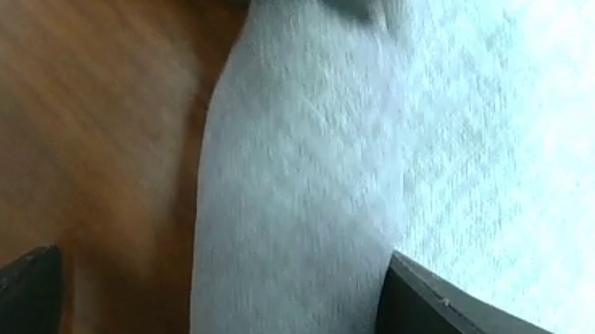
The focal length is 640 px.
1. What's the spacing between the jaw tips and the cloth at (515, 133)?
89 mm.
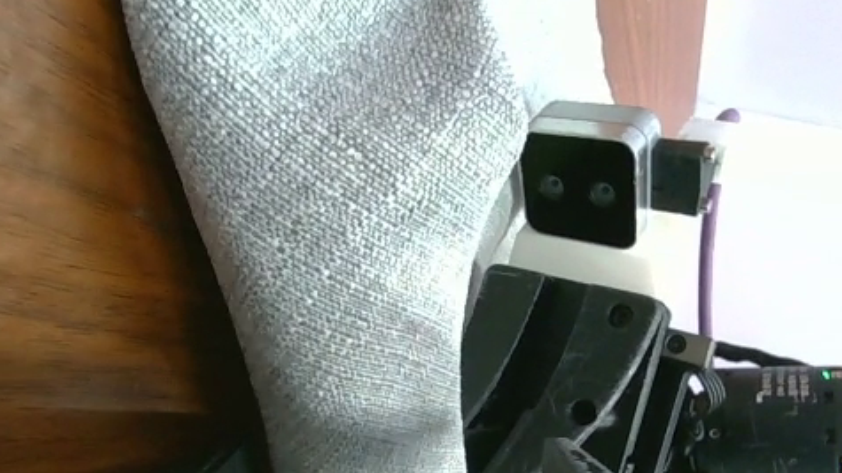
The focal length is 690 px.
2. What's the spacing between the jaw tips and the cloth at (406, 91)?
74 mm.
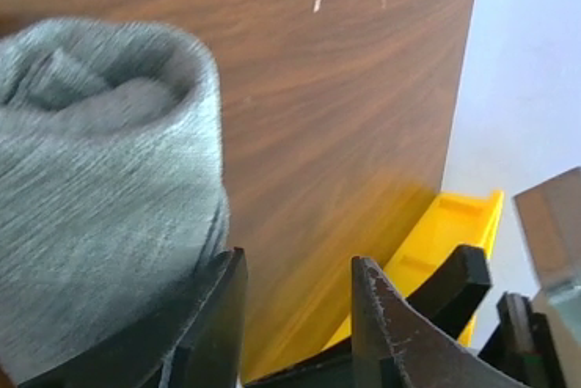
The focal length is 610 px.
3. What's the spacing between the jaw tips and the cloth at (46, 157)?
66 mm.
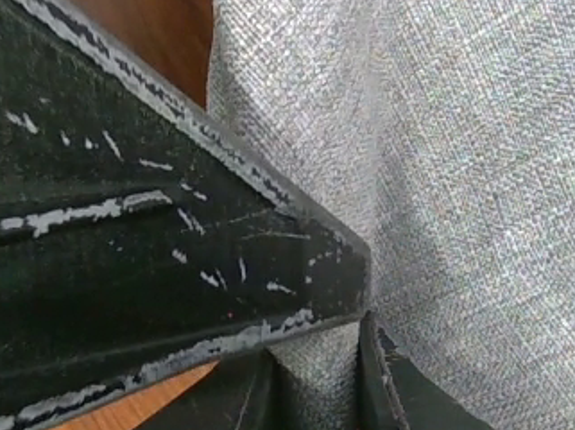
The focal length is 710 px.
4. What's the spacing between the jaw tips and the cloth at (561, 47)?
73 mm.
